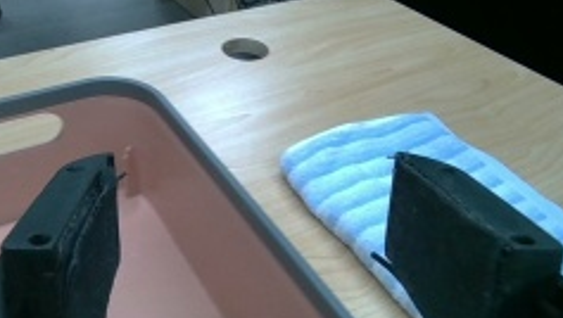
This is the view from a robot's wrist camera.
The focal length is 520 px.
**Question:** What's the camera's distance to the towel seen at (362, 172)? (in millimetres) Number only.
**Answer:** 378

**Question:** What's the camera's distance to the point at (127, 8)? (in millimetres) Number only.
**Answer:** 1881

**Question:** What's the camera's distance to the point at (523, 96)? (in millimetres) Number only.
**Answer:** 533

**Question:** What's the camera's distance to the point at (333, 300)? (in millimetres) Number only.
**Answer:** 203

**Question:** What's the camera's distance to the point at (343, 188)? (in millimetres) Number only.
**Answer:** 361

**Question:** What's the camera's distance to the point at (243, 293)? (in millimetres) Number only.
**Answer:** 259

